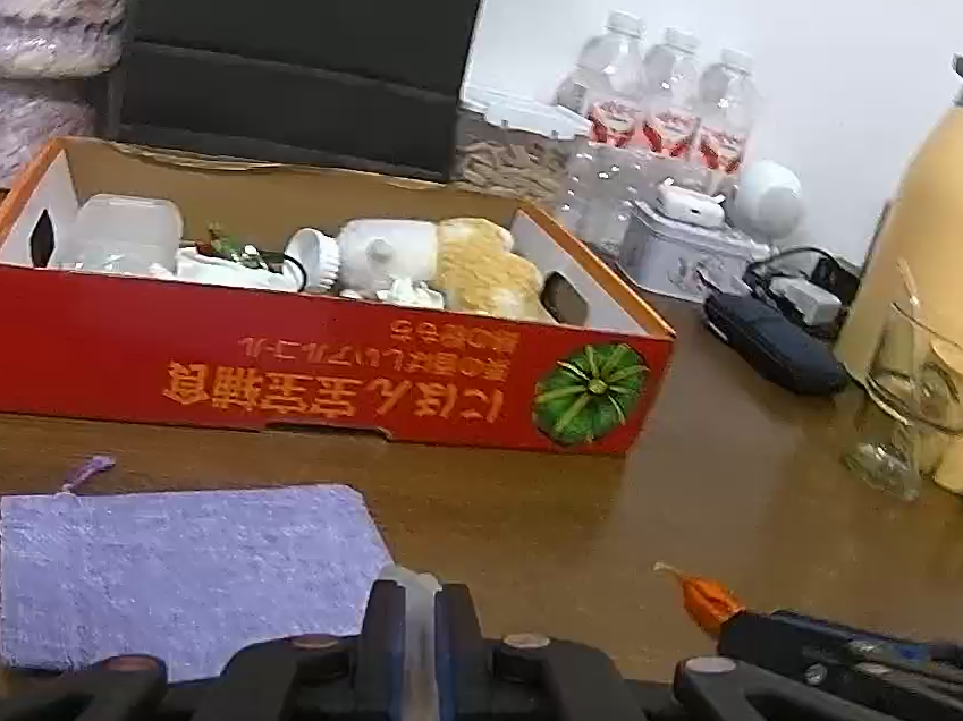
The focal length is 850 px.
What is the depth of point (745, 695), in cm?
8.7
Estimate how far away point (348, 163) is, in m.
0.631
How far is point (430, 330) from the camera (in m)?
0.363
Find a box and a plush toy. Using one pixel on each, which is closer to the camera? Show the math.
Box: at (85, 345), depth ≈ 32.9 cm
Plush toy: at (482, 278), depth ≈ 49.8 cm
Depths: 32.9 < 49.8
Closer: box
